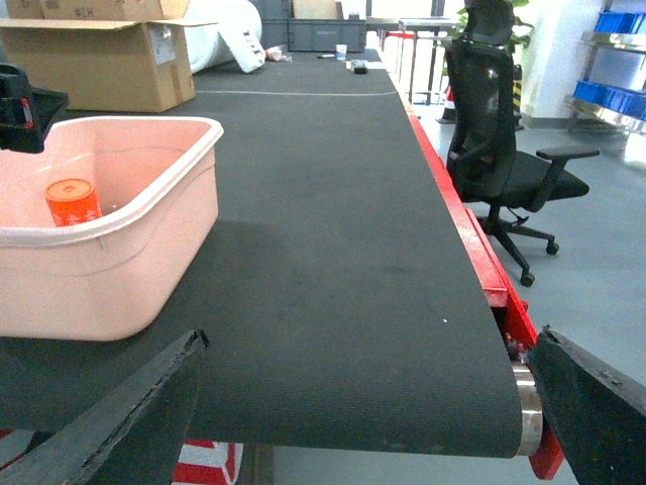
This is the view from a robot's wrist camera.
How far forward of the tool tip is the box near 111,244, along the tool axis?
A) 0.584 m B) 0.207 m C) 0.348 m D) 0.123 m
B
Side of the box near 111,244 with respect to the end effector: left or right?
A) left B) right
A
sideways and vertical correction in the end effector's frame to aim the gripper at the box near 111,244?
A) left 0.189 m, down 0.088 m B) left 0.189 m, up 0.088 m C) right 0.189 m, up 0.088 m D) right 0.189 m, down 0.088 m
A
